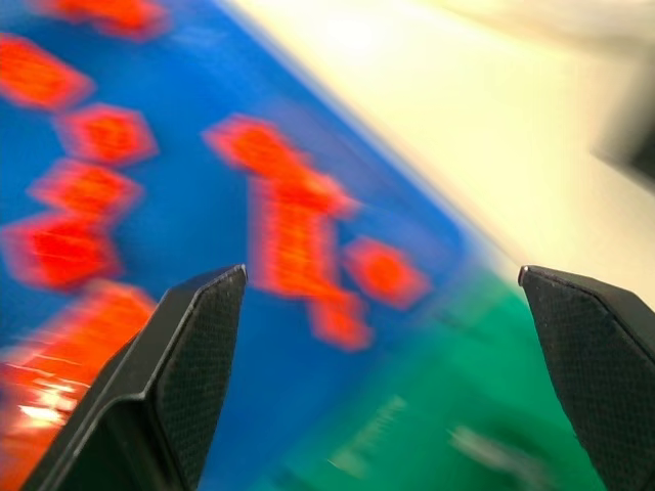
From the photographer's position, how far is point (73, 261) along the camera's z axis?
0.194m

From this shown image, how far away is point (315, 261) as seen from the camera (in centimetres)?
21.5

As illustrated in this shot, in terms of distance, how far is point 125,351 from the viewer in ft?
0.211

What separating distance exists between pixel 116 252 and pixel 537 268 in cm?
18.7

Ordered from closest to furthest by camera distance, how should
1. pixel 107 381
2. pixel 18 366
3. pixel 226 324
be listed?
pixel 107 381 < pixel 226 324 < pixel 18 366

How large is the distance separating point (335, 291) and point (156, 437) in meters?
0.153

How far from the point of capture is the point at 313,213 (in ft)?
0.748

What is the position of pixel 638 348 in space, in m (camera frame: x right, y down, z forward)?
(0.050, 0.016, 0.064)

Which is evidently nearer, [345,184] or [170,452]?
[170,452]

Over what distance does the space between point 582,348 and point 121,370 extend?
3.21 inches

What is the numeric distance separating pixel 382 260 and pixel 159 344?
16.5 centimetres

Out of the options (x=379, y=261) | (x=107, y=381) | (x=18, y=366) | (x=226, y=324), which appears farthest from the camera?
(x=379, y=261)

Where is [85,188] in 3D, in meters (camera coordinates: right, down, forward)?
(-0.127, -0.030, 0.215)

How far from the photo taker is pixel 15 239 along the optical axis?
7.67 inches

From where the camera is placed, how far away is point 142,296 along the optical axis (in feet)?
0.627

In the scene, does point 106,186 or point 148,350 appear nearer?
point 148,350

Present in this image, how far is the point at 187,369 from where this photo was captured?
0.220 ft

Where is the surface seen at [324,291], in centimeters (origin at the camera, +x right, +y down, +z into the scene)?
(0.1, 2.3, 20.8)

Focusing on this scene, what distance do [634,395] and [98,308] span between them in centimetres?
19.3

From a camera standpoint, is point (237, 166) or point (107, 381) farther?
point (237, 166)

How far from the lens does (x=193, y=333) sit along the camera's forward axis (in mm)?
70

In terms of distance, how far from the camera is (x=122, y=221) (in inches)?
8.30
